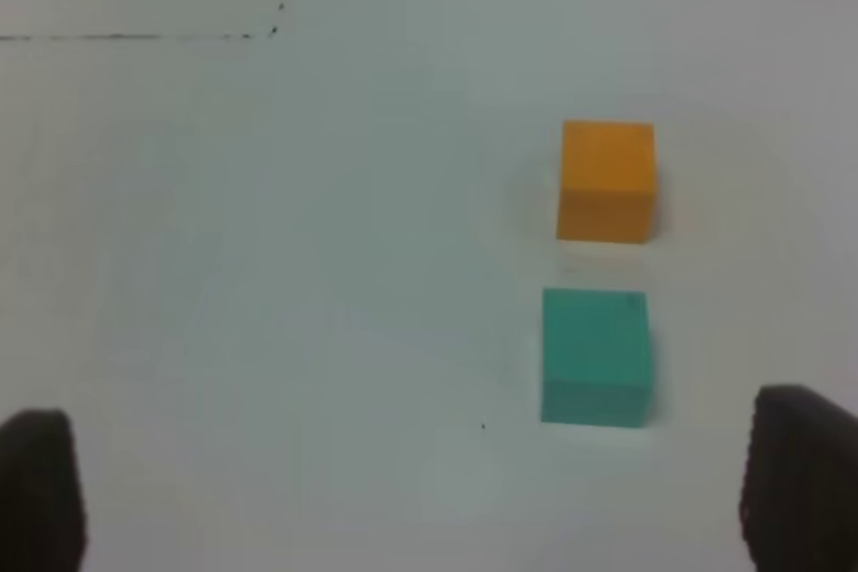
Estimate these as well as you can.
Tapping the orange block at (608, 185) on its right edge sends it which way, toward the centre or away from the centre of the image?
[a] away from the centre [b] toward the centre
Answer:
b
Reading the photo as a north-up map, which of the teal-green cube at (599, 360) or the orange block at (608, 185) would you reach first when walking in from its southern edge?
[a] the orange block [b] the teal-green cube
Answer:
b
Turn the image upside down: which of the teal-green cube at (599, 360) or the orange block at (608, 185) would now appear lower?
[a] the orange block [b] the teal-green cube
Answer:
a
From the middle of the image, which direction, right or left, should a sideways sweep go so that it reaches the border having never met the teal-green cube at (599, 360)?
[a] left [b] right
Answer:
a
